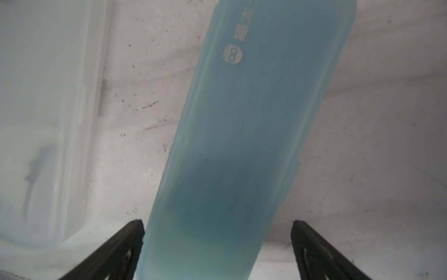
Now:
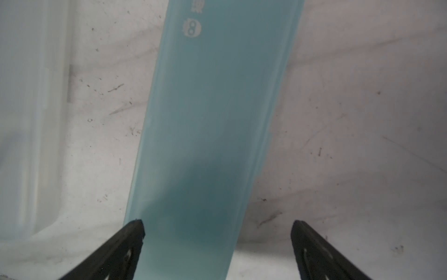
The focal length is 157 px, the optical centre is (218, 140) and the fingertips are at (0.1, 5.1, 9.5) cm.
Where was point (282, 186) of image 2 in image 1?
[312, 209]
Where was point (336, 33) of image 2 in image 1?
[375, 64]
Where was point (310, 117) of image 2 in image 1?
[343, 145]
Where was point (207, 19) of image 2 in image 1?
[249, 46]
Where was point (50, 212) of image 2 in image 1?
[79, 222]
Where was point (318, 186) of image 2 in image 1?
[348, 211]
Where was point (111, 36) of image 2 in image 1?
[148, 54]
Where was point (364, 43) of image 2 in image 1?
[402, 76]
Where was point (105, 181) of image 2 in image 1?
[136, 195]
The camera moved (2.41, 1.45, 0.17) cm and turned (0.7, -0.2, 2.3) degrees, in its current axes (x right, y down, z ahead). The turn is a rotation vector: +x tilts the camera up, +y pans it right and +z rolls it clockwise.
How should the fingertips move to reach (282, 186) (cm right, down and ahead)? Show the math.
In image 1: (312, 209)
Lens distortion: small
Corrected for the turn = (312, 209) rotated by (-0.7, 0.2, -2.3) degrees = (316, 208)
Shift in x = 316 - 282 = 34 px
Pixels from centre = 316 - 218 = 98 px
Depth = (focal length * move right - pixels from centre * move ahead) / shift = (157 * 2.41 - 98 * 0.17) / 34 = (378.37 - 16.66) / 34 = 361.71 / 34 = 10.6 cm
Right of the camera ~ 4.3 cm
Down from the camera ~ 2.9 cm
From the fingertips = (right, down, depth) - fingertips = (4.3, 2.9, 10.6) - (0.1, 5.1, 9.5) = (4.2, -2.2, 1.1) cm
Between the fingers? no
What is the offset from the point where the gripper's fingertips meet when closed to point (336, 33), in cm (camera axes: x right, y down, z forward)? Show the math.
In image 1: (375, 64)
Lens distortion: small
Corrected for the turn = (375, 64) rotated by (-0.7, 0.2, -2.3) degrees = (372, 60)
Shift in x = 372 - 336 = 36 px
Pixels from centre = 372 - 218 = 154 px
Depth = (focal length * move right - pixels from centre * move ahead) / shift = (157 * 2.41 - 154 * 0.17) / 36 = (378.37 - 26.18) / 36 = 352.19 / 36 = 9.8 cm
Right of the camera ~ 7.4 cm
Down from the camera ~ -6.2 cm
From the fingertips = (right, down, depth) - fingertips = (7.4, -6.2, 9.8) - (0.1, 5.1, 9.5) = (7.3, -11.3, 0.3) cm
Between the fingers? no
